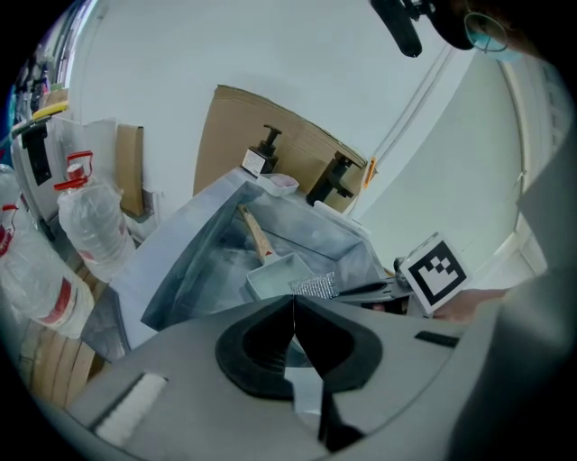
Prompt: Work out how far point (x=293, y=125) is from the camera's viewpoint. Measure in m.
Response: 0.360 m

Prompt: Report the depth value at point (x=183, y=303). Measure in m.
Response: 0.180 m

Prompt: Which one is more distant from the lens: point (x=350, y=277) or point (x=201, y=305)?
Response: point (x=350, y=277)

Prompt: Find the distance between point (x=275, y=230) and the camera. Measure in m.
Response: 0.430 m

